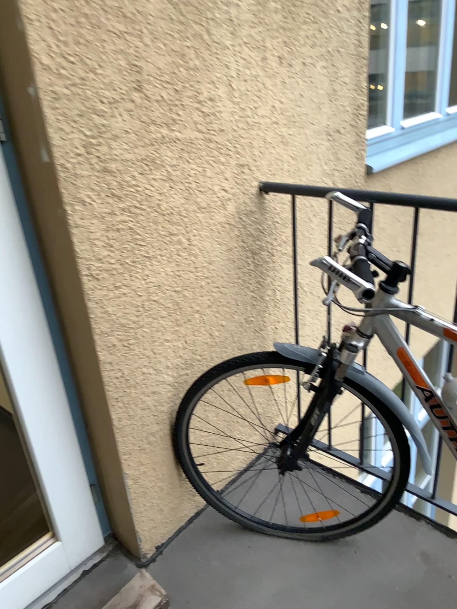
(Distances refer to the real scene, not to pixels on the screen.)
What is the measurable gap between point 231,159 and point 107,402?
2.56 feet

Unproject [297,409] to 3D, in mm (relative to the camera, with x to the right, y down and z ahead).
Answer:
(287, 456, 2068)

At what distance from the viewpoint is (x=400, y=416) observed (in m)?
1.34

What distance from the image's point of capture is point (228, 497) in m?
1.75

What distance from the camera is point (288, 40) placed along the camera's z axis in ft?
5.13

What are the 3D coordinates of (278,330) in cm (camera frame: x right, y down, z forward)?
(19, 12, 186)

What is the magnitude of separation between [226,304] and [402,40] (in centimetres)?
180

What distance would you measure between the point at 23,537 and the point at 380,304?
1.43 m

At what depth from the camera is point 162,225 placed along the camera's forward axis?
1.35 metres

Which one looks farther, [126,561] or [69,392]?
[126,561]

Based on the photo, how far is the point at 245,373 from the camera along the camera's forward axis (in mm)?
1696

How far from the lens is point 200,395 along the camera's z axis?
1451 mm

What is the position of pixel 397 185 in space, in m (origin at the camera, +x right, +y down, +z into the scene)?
(0.78, -0.52, 2.32)

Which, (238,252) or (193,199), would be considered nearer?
(193,199)

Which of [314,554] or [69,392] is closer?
[69,392]

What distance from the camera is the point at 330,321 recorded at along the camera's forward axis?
197 centimetres

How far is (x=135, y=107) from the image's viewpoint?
47.4 inches

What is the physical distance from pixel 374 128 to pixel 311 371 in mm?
1606

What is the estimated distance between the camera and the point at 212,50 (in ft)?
4.42

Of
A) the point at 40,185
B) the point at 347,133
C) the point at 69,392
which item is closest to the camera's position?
the point at 40,185

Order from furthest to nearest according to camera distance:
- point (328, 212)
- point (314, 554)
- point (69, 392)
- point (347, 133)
point (347, 133) → point (328, 212) → point (314, 554) → point (69, 392)

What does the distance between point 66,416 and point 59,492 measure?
23 cm

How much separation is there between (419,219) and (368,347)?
989mm
